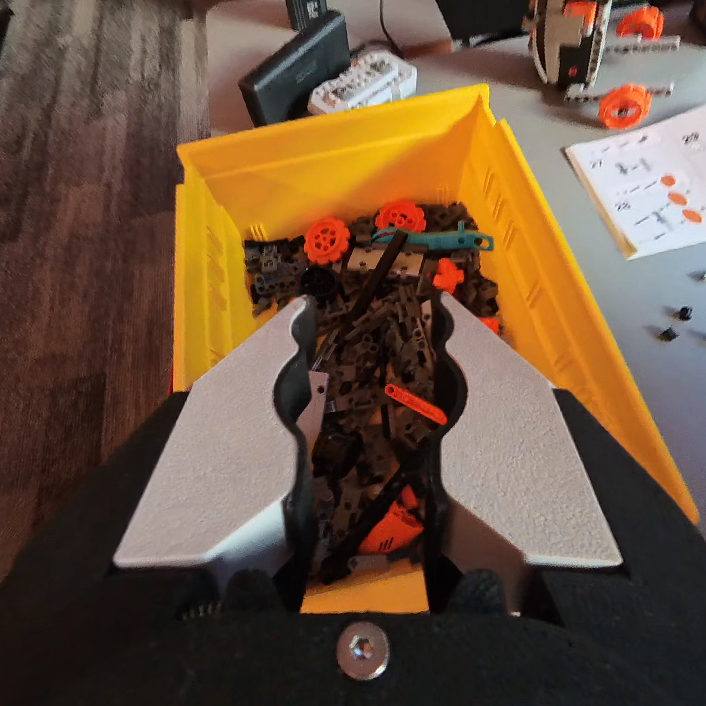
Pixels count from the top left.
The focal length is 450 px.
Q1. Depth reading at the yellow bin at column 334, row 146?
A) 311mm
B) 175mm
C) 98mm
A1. A

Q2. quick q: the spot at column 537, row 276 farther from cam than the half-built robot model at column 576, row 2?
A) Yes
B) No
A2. B

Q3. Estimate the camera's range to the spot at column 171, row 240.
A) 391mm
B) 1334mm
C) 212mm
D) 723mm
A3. B

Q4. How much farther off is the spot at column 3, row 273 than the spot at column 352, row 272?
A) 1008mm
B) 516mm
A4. A

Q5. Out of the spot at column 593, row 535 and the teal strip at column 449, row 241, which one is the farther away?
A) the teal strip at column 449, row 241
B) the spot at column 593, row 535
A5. A

